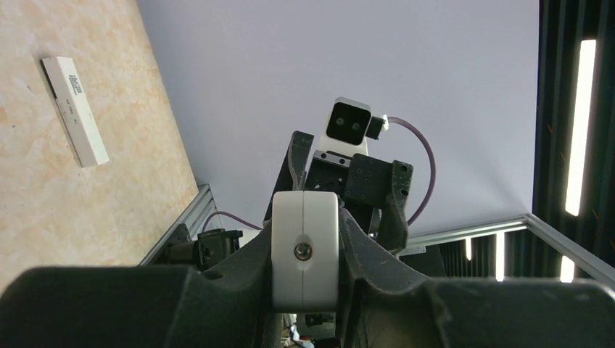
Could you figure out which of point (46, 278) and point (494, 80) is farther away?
point (494, 80)
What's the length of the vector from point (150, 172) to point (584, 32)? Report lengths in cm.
260.7 centimetres
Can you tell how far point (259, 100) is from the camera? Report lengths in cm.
82.8 centimetres
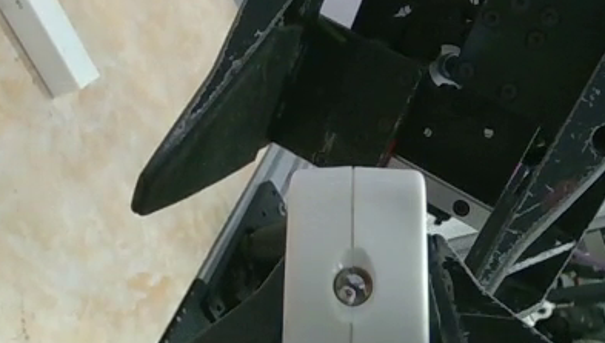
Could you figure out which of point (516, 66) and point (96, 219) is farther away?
point (96, 219)
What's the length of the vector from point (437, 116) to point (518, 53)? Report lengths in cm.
3.6 centimetres
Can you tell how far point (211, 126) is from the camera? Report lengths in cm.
18.5 centimetres
